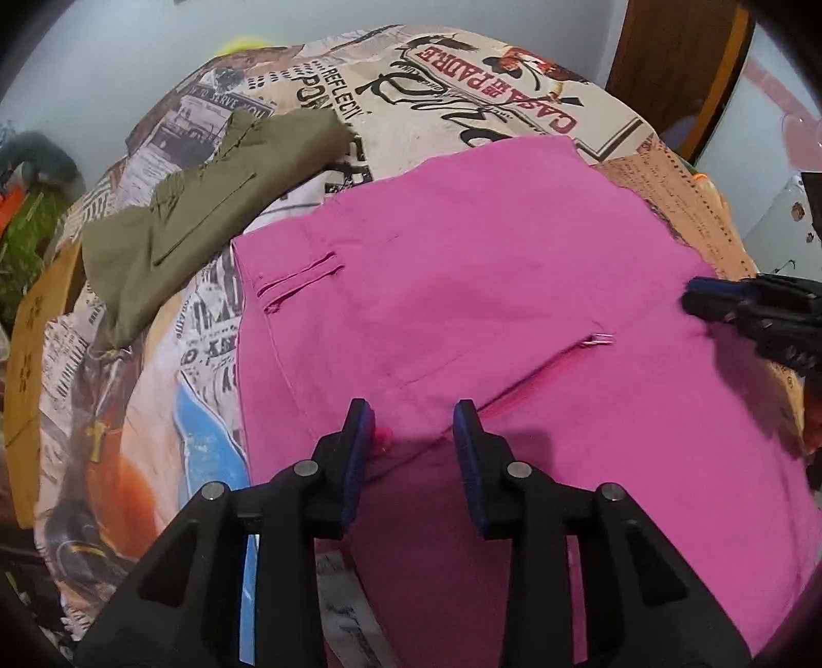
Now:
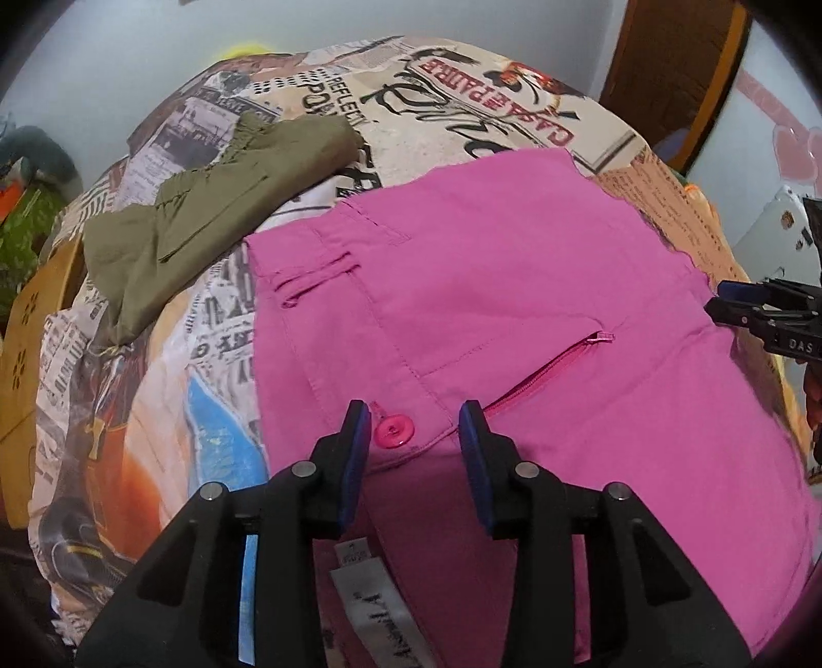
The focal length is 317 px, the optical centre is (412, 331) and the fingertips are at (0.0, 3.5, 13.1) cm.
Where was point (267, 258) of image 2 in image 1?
[251, 261]
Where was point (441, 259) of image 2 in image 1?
[429, 259]
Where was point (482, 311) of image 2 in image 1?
[470, 317]
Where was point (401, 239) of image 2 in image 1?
[389, 237]
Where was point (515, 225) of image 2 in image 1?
[511, 220]
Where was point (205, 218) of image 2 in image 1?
[197, 219]
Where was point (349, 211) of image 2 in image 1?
[337, 208]
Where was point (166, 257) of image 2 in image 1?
[159, 260]
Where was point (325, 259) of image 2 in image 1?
[310, 260]
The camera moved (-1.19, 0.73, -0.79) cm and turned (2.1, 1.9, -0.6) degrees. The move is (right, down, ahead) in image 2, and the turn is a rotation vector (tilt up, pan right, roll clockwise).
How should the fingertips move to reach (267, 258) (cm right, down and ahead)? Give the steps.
Match in image 1: (251, 261)
Lens distortion: too large to triangulate
Estimated depth ~ 17.2 cm
Right of the camera ~ -8.7 cm
Down from the camera ~ -4.4 cm
Offset = (right, down, depth) - fingertips = (-8.7, -4.4, 17.2) - (0.0, 3.5, 13.1) = (-8.7, -7.9, 4.1) cm
Is that point where the fingertips would close? no
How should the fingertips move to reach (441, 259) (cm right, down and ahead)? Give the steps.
Match in image 1: (429, 259)
Lens distortion: small
With the camera's turn undone = (429, 259) rotated by (-2.1, -1.9, 0.6) degrees = (419, 271)
Parallax in x = 419 - 441 = -22 px
Pixels from centre = 419 - 412 = 7 px
Depth = (focal length * move right - pixels from centre * move ahead) / parallax = (317 * (-1.19) - 7 * (-0.79)) / (-22) = (-377.23 - (-5.53)) / (-22) = -371.7 / (-22) = 16.9 cm
Right of the camera = (x - centre x) * depth / focal length = (441 - 412) * 16.9 / 317 = 1.5 cm
Down from the camera = (y - centre y) * depth / focal length = (259 - 331) * 16.9 / 317 = -3.8 cm
Offset = (right, down, depth) - fingertips = (1.5, -3.8, 16.9) - (0.0, 3.5, 13.1) = (1.5, -7.3, 3.8) cm
Is that point where the fingertips would close? no
